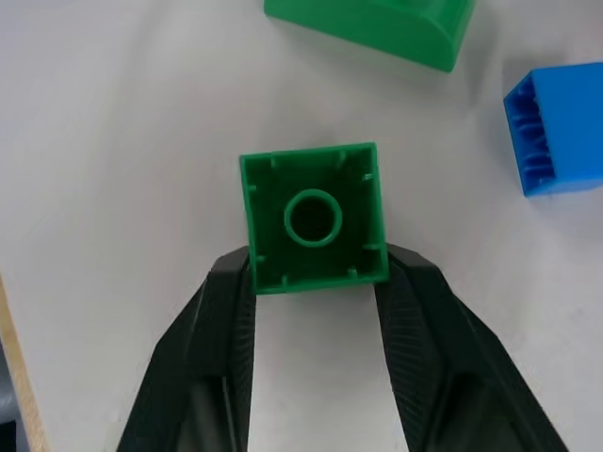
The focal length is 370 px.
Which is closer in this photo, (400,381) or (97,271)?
(400,381)

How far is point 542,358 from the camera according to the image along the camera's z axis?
100mm

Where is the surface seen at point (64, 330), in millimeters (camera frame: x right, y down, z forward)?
(-69, 32, 110)

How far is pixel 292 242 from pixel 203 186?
4.0cm

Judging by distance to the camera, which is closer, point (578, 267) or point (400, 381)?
point (400, 381)

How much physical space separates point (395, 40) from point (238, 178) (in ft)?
0.204

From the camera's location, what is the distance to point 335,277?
8.6cm

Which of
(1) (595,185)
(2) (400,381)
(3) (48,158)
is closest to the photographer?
(2) (400,381)

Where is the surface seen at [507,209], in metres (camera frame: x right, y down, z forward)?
(0.061, -0.004, 0.107)

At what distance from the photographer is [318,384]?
8.1 centimetres

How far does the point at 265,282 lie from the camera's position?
8.2cm

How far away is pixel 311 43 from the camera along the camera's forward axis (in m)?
0.122

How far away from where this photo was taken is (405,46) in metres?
0.110

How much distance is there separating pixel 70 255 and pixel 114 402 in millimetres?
46

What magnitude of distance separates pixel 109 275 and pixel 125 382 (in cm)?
3.2

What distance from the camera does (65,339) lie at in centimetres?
11.0

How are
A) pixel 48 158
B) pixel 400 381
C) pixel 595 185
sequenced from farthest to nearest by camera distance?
1. pixel 48 158
2. pixel 595 185
3. pixel 400 381

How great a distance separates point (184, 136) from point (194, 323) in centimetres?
7.2

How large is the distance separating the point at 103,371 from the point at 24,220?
54 millimetres

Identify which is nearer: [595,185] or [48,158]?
[595,185]

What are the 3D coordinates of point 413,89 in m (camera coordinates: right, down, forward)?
(0.036, -0.042, 0.114)

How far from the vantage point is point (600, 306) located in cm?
10.2

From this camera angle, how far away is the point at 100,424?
0.105 m
